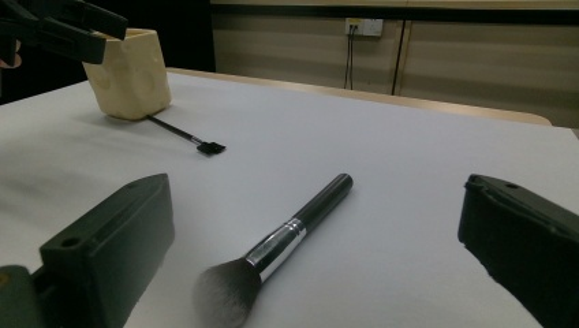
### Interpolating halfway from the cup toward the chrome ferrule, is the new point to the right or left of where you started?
right

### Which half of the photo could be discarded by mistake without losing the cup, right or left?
right

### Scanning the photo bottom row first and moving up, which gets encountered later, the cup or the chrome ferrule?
the cup

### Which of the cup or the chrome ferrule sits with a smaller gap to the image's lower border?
the chrome ferrule

